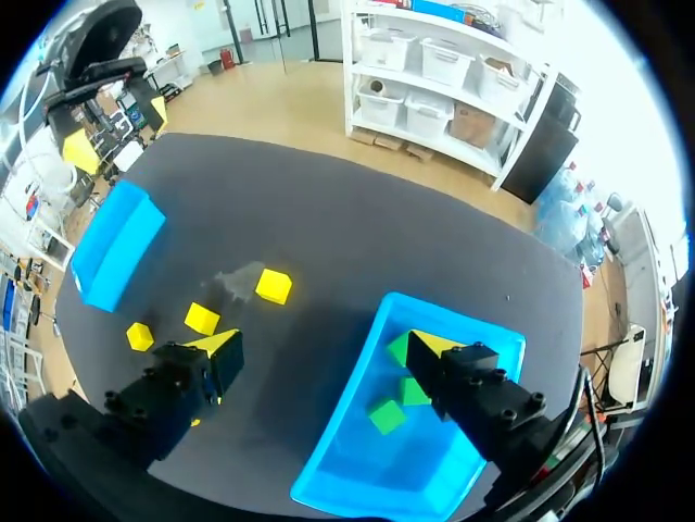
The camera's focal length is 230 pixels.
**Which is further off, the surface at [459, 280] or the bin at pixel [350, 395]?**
The surface at [459, 280]

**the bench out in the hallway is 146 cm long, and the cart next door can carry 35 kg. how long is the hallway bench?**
146 cm long

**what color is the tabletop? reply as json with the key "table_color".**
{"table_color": "dark gray"}

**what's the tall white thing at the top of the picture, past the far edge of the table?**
it's a white shelving unit.

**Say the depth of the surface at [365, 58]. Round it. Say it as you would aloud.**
Ninety-three centimetres

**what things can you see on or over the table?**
there are two blue bins, some yellow blocks, some green blocks and two black robot grippers.

